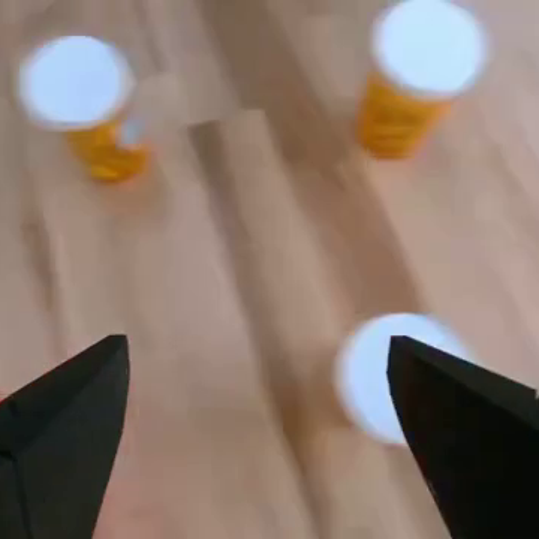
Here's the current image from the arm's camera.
**Side offset from my fingertips to the pill bottle at pixel [77, 77]? Answer in a sentence.**
Laterally, the pill bottle at pixel [77, 77] lies away from the gripper tips by 7.4 cm to the left.

**Determine the axial distance between the fingertips and the pill bottle at pixel [77, 77]. Answer in a sentence.**
To be level with the pill bottle at pixel [77, 77], the gripper must still advance 13.2 cm.

**Find how much the pill bottle at pixel [77, 77] is above or below the end effector axis, per the wrist camera. Answer in a sentence.**
The gripper's vertical error to the pill bottle at pixel [77, 77], expressed in its own frame, is 6.1 cm up.

